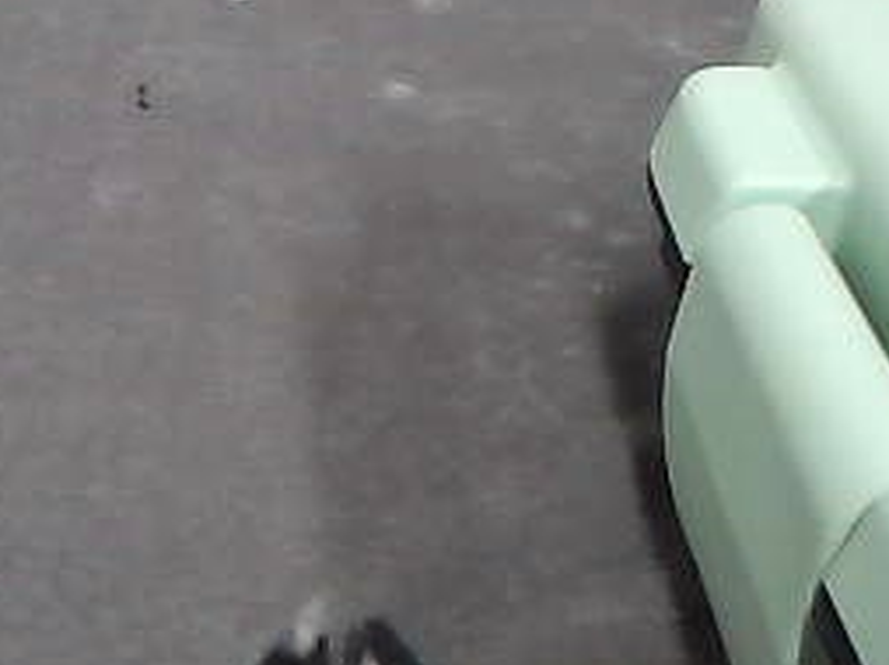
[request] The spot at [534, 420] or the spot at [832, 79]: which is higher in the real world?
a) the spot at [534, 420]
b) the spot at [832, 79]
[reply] b)
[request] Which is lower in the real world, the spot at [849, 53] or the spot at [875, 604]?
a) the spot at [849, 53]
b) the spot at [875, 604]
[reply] b)
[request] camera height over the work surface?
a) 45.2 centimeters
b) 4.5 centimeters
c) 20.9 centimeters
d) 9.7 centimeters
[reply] c)
